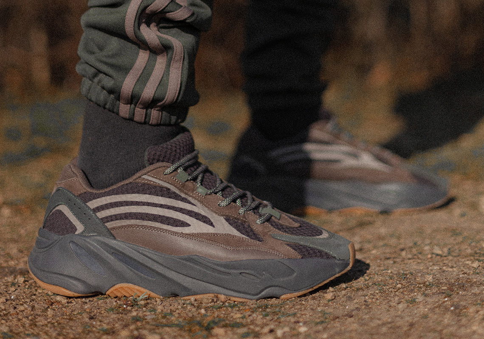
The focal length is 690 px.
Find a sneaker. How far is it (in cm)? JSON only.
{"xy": [178, 235], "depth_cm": 65.6}
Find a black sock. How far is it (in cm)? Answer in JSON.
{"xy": [116, 145], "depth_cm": 67.2}
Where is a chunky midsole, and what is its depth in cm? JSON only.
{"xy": [169, 269], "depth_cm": 64.7}
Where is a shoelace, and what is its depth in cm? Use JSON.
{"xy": [220, 188], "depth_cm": 68.1}
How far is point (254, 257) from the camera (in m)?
0.653
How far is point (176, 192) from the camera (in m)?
0.667
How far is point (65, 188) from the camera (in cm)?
68.0
